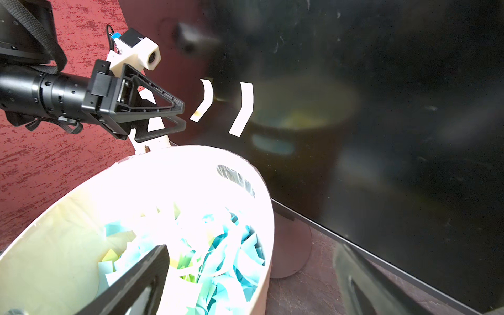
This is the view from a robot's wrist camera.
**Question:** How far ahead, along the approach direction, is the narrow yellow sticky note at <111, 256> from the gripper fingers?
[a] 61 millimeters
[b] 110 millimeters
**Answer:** [b]

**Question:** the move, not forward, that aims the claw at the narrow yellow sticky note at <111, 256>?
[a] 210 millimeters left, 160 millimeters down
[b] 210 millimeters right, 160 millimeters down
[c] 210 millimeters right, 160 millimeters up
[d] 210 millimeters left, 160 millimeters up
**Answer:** [a]

